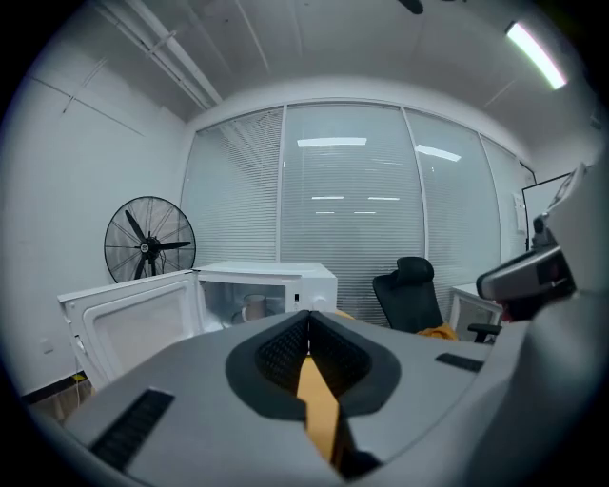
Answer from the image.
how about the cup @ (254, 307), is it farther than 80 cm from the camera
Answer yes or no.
No.
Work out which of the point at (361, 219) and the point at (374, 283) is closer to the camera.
The point at (374, 283).
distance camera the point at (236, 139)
Around 109.6 cm.
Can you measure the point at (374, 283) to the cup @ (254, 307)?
Around 64.8 cm.
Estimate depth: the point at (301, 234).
Around 101.5 cm.
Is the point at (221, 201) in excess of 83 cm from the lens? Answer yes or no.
Yes.
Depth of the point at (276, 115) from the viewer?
Around 105.7 cm.
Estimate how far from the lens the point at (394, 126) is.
Around 93.2 cm.
